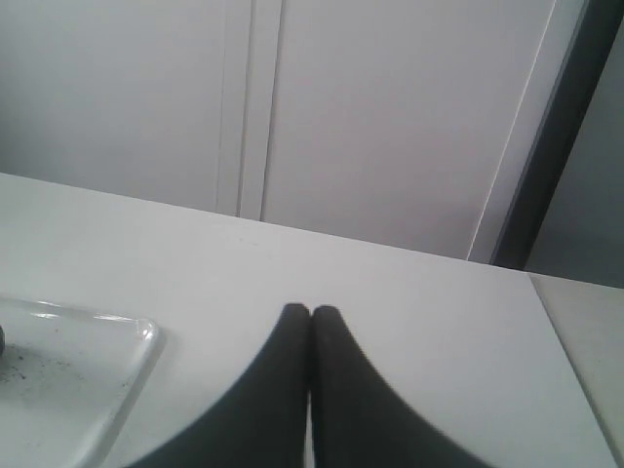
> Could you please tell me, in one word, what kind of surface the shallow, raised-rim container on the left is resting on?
Table
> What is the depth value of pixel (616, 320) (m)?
0.655
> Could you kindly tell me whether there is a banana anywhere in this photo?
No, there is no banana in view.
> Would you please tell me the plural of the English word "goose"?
It is "geese".
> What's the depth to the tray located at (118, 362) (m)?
0.491
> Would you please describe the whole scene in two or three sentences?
A plain white surface fills most of the view, with a shallow, pale, raised-rim container partly visible at the left and a bit of something dark at its edge. Smooth grey panels stand behind the surface, with a dark vertical strip towards the right. The dark, pointed fingers of the gripper reach in from the bottom.
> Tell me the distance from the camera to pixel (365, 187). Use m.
1.002
